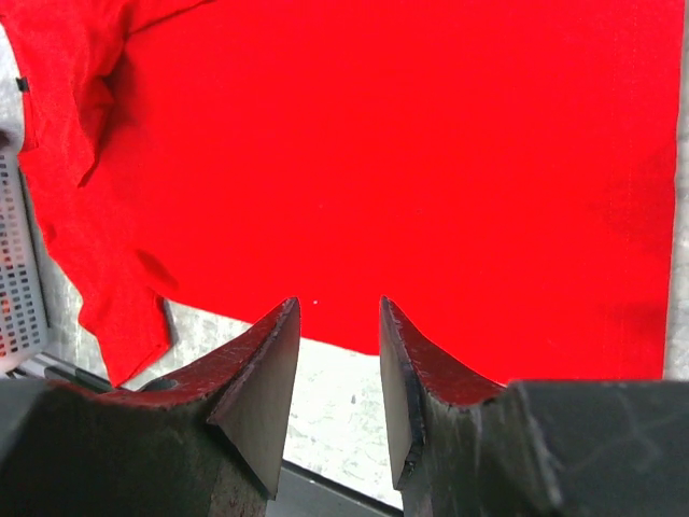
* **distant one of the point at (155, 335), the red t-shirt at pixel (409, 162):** The point at (155, 335).
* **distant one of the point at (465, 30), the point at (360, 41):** The point at (360, 41).
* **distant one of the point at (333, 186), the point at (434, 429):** The point at (333, 186).
